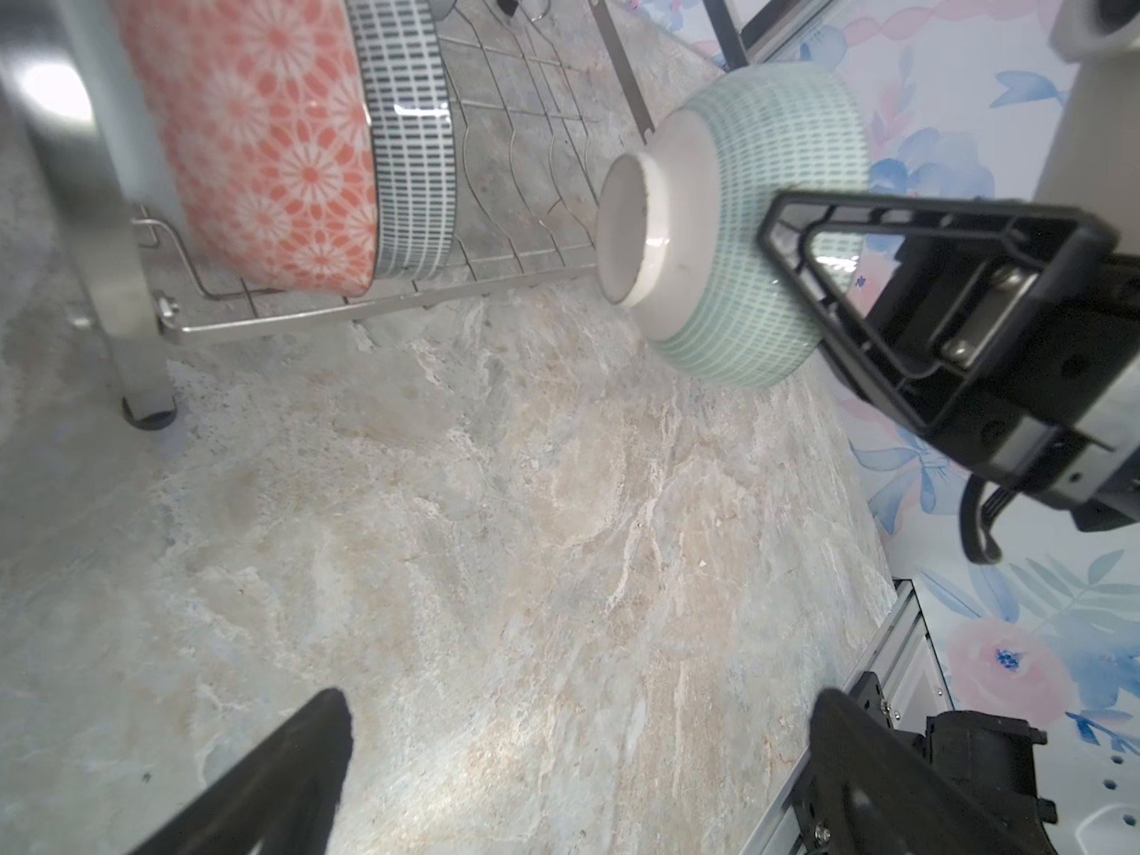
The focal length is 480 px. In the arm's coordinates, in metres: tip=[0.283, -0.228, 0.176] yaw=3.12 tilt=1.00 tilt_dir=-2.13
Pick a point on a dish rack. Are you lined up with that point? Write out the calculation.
Dish rack: pixel (551, 206)
Spot straight below the gripper: (352, 663)
Offset right in the picture ≈ 0.098 m
Offset up in the picture ≈ 0.298 m
Picture right, in the arm's axes = (cos(yaw), sin(yaw)) = (cos(3.12), sin(3.12)) = (-1.000, 0.022)
Picture up, in the arm's axes = (-sin(yaw), cos(yaw)) = (-0.022, -1.000)
Move = offset right * picture right + offset up * picture up = 0.098 * (-1.000, 0.022) + 0.298 * (-0.022, -1.000) = (-0.105, -0.296) m
New position = tip + move = (0.283, -0.228) + (-0.105, -0.296) = (0.178, -0.524) m
Distance to move = sqrt((-0.105)^2 + (-0.296)^2) = 0.314 m
Lined up (within 0.02 m)? 0.314 >= 0.02, so no
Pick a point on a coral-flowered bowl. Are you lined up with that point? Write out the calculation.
Coral-flowered bowl: pixel (248, 69)
Spot straight below the gripper: (352, 663)
Offset right in the picture ≈ -0.078 m
Offset up in the picture ≈ 0.128 m
Picture right, in the arm's axes = (cos(yaw), sin(yaw)) = (cos(3.12), sin(3.12)) = (-1.000, 0.022)
Picture up, in the arm's axes = (-sin(yaw), cos(yaw)) = (-0.022, -1.000)
Move = offset right * picture right + offset up * picture up = -0.078 * (-1.000, 0.022) + 0.128 * (-0.022, -1.000) = (0.075, -0.130) m
New position = tip + move = (0.283, -0.228) + (0.075, -0.130) = (0.358, -0.358) m
Distance to move = sqrt(0.075^2 + (-0.130)^2) = 0.150 m
Lined up (within 0.02 m)? 0.150 >= 0.02, so no
